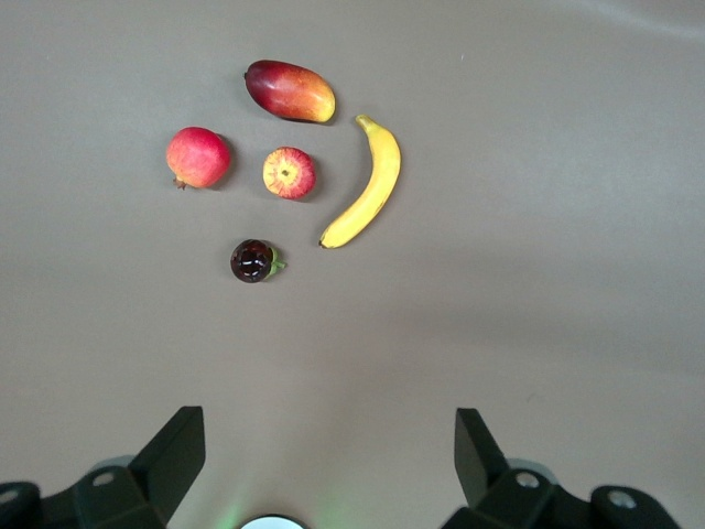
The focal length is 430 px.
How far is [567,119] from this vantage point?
604 mm

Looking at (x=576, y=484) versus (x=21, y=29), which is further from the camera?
(x=576, y=484)

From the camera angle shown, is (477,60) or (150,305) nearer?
(477,60)

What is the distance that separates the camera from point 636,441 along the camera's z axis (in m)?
0.702

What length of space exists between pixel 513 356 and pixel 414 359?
0.157m

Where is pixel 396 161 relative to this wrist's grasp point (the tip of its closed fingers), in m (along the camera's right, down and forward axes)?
(0.065, -0.210, 0.422)

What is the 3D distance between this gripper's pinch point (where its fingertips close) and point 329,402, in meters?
0.542

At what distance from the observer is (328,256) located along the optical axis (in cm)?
63.9

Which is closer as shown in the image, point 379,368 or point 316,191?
point 316,191

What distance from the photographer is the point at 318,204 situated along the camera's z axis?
62.5 cm

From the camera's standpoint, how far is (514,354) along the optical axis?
670 millimetres

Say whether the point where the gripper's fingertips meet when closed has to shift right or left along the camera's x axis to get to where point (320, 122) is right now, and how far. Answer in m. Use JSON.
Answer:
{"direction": "left", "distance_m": 0.041}

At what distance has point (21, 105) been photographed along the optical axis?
59.3 cm

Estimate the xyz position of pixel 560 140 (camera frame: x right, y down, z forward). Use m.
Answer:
(0.293, -0.185, 0.609)

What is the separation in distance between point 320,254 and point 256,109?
0.732 feet

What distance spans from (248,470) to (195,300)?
29.9cm

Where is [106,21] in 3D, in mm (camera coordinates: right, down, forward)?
(-339, -336, 574)

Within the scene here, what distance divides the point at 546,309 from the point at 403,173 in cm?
30.4

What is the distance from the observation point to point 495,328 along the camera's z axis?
0.662 m

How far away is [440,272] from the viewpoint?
64.5 centimetres

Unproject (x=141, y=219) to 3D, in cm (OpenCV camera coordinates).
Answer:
(-31.6, -7.3, 62.6)

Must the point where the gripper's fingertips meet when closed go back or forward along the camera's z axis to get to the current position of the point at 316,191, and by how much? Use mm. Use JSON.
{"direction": "forward", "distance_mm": 457}

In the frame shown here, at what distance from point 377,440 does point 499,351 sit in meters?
0.245

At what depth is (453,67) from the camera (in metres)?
0.589

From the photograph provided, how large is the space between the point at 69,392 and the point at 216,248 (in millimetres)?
341
